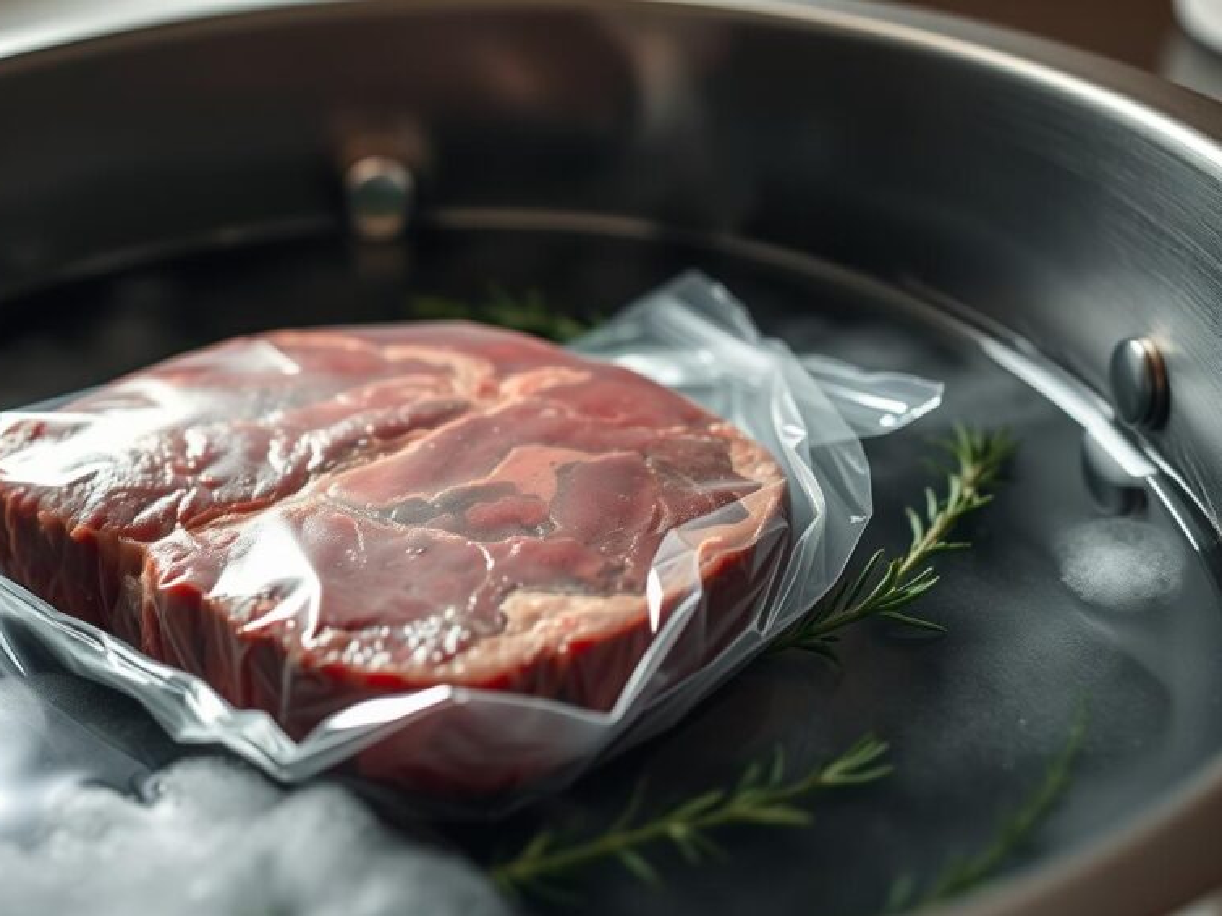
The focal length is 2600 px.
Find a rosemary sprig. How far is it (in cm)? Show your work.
Pixel: (690, 819)
Opposite edges: (491, 879), (882, 759)
Apparent size = sqrt((882 - 491)^2 + (879 - 759)^2) = 409 px
Physical size: about 6.5 cm
Depth = focal length * physical size / apparent size = 2600 * 6.5 / 409 = 41.3 cm
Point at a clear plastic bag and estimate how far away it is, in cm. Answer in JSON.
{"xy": [536, 630], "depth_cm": 42.0}
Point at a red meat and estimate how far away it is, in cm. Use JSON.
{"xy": [381, 517], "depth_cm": 45.0}
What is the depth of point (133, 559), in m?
0.446
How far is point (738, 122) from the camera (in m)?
0.605
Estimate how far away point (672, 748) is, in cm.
43.3
